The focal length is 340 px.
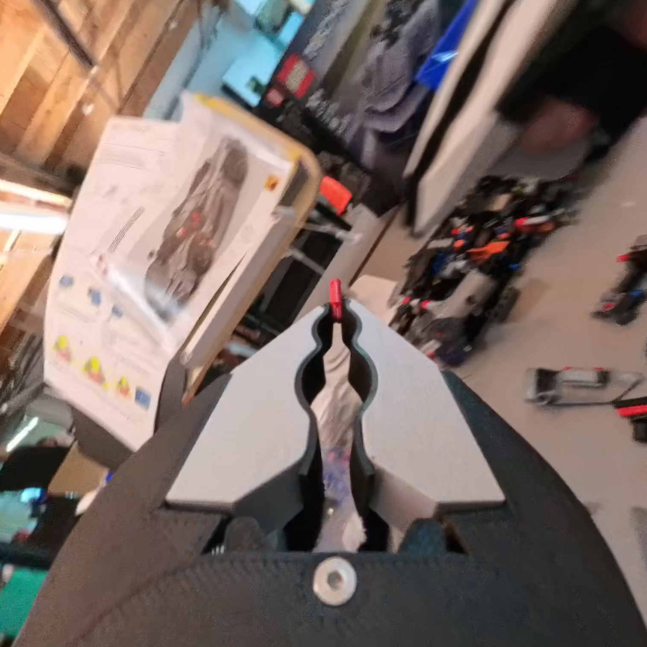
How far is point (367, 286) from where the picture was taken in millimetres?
518

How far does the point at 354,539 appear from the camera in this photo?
0.271 metres

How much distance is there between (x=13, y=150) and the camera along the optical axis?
457.3cm

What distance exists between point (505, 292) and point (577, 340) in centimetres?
7.5

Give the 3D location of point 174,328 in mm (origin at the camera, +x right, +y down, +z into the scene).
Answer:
(-170, 7, 404)

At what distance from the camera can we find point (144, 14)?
5368 millimetres

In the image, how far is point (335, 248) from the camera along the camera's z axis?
1504 mm

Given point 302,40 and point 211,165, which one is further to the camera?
point 302,40

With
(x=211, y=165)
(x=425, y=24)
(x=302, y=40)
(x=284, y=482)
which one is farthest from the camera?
(x=425, y=24)

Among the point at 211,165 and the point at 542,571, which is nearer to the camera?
the point at 542,571

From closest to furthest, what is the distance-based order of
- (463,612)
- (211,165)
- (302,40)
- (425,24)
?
(463,612)
(211,165)
(302,40)
(425,24)

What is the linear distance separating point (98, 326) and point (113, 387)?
88 millimetres

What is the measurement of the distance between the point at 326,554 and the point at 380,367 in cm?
5.3

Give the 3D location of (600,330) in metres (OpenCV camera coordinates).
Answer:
(0.174, 0.005, 0.209)

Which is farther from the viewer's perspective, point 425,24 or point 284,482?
point 425,24

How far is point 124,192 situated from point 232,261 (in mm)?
236

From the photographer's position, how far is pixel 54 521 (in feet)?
7.630

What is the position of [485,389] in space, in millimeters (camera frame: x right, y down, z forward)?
(125, 51, 256)

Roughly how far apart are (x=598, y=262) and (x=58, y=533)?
315.0 centimetres

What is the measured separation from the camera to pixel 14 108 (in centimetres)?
423.2

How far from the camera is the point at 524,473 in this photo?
0.065 m

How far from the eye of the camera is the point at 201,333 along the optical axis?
15.31 inches

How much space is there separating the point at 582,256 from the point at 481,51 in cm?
17.0
